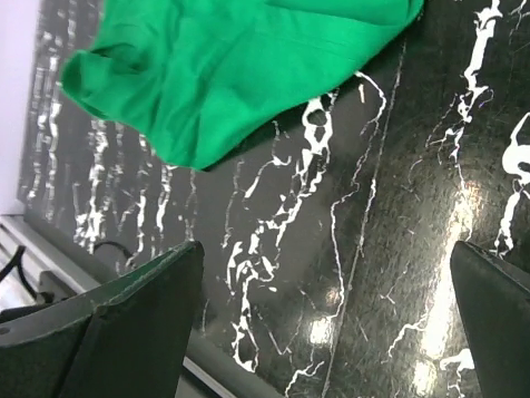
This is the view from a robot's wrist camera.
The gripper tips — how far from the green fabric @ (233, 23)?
About 9.2 inches.

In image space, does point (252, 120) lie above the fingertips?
Yes.

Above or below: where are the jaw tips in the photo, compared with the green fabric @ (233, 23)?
Below.

